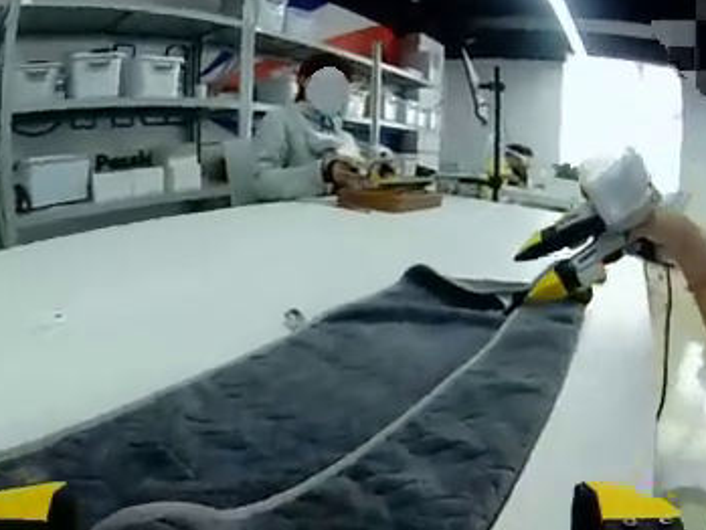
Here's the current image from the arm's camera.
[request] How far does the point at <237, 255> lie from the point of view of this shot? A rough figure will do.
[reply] 74 cm
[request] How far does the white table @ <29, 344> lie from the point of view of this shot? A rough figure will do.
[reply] 36 cm
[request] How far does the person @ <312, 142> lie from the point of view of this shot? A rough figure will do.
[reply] 161 cm
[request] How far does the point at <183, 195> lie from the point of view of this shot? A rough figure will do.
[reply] 247 cm
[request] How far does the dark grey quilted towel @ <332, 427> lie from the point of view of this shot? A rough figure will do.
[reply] 28 cm
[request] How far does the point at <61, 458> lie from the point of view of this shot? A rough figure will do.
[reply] 20 cm
